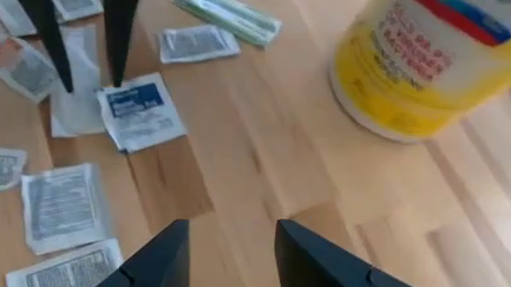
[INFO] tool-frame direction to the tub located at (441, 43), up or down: up
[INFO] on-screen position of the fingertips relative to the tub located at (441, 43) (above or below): below
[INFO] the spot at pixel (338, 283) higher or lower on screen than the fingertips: lower
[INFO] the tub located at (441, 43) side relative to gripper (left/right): right
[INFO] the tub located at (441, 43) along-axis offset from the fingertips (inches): 4.9
